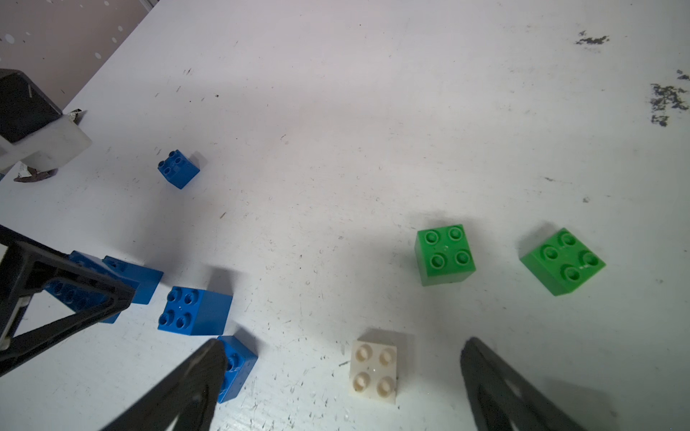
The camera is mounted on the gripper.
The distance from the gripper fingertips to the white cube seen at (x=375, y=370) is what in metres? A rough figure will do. Around 0.09 meters
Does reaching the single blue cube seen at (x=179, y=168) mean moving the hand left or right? Left
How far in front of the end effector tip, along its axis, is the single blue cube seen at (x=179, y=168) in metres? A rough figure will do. Around 0.21 meters
